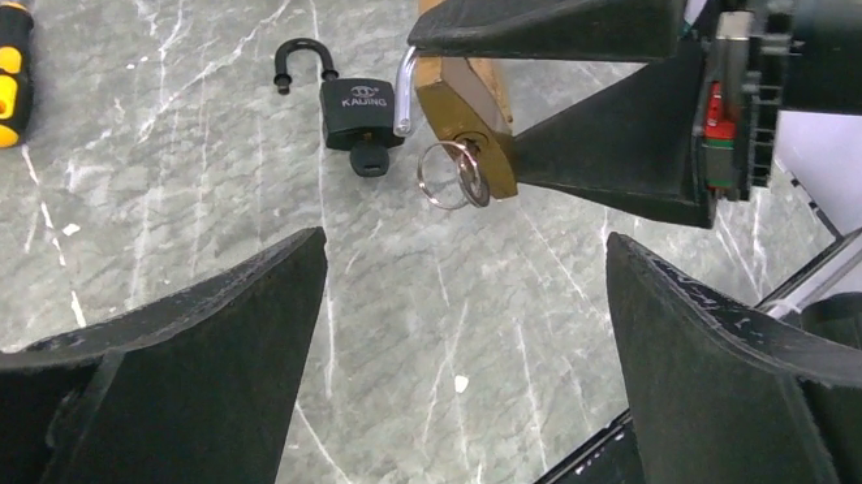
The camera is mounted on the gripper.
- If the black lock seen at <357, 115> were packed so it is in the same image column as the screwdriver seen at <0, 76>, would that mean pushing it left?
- Yes
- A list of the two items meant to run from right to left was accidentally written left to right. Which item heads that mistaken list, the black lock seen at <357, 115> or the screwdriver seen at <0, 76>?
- The screwdriver
